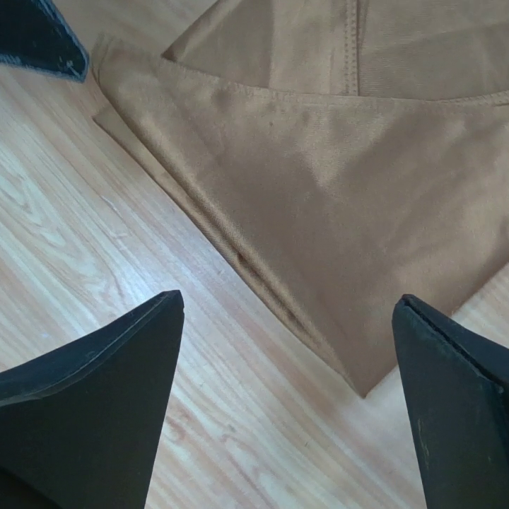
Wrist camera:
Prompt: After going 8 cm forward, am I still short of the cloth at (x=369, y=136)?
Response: Yes

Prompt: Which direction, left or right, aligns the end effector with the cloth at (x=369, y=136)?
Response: Right

